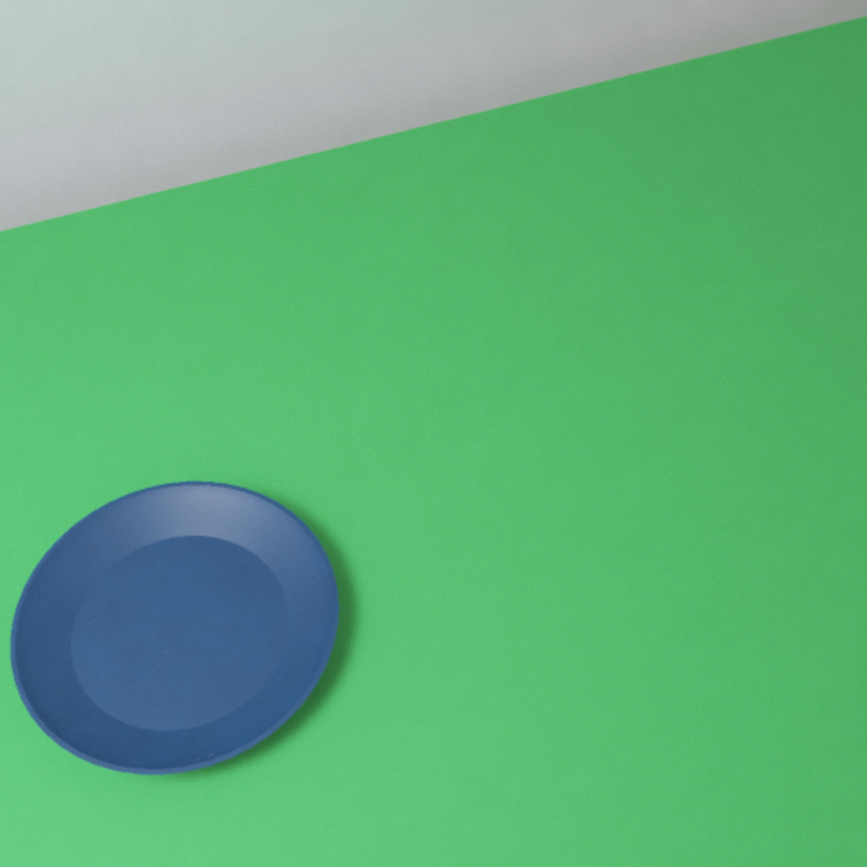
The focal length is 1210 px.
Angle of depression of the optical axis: 54 degrees
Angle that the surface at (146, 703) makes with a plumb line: 90 degrees
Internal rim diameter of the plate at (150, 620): 0.205 m
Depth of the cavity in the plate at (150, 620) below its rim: 0.017 m
